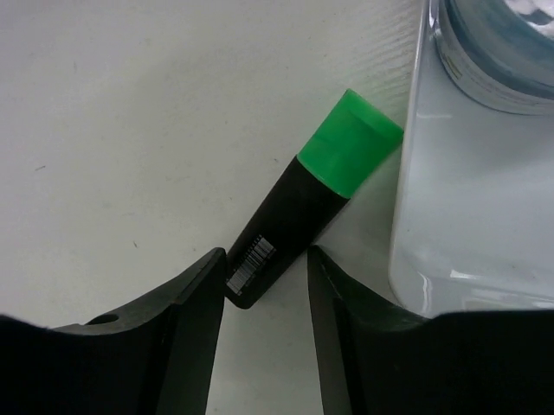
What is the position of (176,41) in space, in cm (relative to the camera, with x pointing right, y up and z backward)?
(-4.7, 7.8, -15.7)

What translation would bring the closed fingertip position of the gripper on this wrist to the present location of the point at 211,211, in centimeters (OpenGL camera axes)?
(-2.7, 1.9, -1.7)

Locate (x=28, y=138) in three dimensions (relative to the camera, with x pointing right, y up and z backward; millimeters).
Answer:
(-152, 43, -205)

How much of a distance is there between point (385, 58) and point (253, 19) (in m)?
0.058

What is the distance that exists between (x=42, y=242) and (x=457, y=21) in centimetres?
24.5

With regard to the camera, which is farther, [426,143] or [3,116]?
[3,116]

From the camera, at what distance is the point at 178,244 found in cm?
17.6

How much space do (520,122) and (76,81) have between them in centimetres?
20.7

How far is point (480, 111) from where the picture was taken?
0.384ft

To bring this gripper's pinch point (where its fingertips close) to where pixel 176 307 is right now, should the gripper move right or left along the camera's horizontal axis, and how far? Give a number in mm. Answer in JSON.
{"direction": "left", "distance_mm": 19}

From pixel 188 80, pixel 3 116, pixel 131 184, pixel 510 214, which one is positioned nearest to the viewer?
pixel 510 214

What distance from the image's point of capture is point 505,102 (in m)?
0.103

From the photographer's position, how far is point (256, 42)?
0.144 m

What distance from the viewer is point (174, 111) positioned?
16.4 cm

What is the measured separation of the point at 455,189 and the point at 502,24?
0.211 feet

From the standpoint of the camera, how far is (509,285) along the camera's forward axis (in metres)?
0.124

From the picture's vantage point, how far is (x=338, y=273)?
107 millimetres

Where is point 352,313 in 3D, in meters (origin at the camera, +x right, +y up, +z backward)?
(0.016, -0.023, -0.076)

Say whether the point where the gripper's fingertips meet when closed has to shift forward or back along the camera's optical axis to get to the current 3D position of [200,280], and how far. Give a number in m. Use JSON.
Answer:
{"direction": "back", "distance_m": 0.047}

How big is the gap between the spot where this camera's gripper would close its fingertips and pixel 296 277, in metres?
0.019

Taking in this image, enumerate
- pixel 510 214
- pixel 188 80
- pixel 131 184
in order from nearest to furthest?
pixel 510 214 → pixel 188 80 → pixel 131 184

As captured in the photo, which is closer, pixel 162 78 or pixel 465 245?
pixel 465 245

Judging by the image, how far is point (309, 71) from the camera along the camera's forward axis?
138mm

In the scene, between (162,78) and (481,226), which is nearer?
(481,226)

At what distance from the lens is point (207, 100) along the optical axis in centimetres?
15.6

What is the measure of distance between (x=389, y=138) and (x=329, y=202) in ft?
0.098
